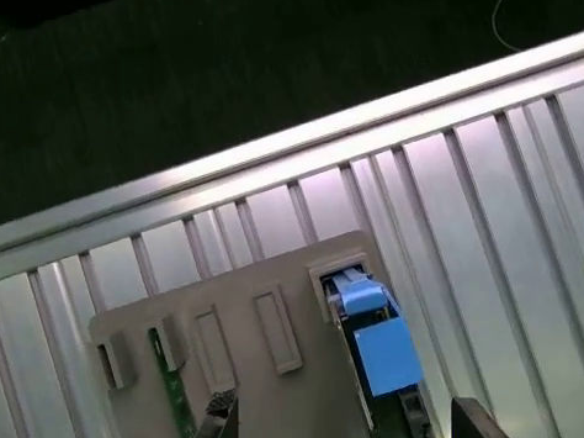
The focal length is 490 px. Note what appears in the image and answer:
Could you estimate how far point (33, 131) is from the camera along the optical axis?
117.4 cm

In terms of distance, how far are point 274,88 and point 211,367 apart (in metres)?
0.91

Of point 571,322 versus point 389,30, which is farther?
point 389,30

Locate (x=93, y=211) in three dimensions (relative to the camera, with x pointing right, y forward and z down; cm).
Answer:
(-14.2, 35.5, -0.6)

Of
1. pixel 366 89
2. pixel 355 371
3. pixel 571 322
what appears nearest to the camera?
pixel 355 371

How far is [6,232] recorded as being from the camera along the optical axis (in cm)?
35.7

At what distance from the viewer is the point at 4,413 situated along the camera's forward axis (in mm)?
355

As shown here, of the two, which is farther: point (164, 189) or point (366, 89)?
point (366, 89)

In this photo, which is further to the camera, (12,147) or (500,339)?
(12,147)

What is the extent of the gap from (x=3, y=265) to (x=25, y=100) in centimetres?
97.7

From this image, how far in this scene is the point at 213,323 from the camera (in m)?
0.34

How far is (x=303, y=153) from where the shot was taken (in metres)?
0.35

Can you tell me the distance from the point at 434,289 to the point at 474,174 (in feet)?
0.29

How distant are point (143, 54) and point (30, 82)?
280 millimetres

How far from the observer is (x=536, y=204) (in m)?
0.34

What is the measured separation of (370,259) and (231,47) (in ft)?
3.10

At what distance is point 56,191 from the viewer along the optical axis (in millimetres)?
1166

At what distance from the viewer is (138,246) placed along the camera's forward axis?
357 millimetres

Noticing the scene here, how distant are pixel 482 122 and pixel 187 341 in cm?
26.0

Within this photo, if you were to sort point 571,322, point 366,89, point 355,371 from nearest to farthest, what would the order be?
point 355,371, point 571,322, point 366,89

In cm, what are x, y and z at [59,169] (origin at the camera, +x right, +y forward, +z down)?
(-54.9, 116.8, -11.7)

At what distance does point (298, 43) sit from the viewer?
114.7 centimetres

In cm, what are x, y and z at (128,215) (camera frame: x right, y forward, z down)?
(-11.7, 35.5, -0.3)
